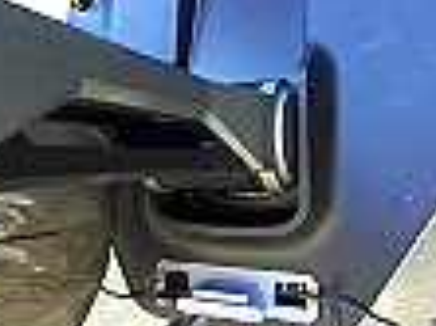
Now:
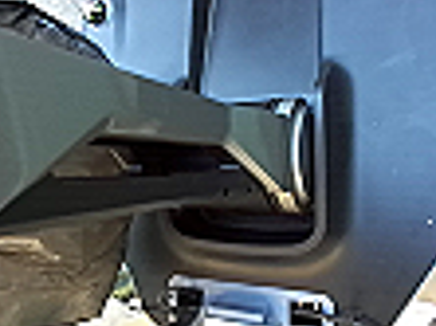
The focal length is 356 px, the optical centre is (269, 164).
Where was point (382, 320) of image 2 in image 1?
[364, 300]
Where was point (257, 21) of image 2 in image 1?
[243, 8]
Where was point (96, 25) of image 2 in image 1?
[84, 12]
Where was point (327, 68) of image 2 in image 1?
[312, 50]
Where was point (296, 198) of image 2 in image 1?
[280, 179]
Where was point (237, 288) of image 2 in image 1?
[222, 272]
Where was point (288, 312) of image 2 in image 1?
[273, 293]
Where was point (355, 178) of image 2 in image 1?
[338, 159]
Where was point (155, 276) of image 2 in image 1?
[142, 264]
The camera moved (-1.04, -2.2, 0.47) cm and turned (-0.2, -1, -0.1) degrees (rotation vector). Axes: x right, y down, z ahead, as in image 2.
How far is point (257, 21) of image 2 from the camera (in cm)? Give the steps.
Match in image 1: (243, 8)
Lens distortion: small
Without the rotation = (243, 8) rotated by (0.2, 1, 0.1) degrees = (249, 7)
Shift in y = 7 - 21 = -14 px
Pixels from centre = 7 - 164 = -157 px
Depth = (focal length * move down - pixels from centre * move ahead) / shift = (356 * (-2.2) - (-157) * 0.47) / (-14) = (-783.2 - (-73.79)) / (-14) = -709.41 / (-14) = 50.7 cm
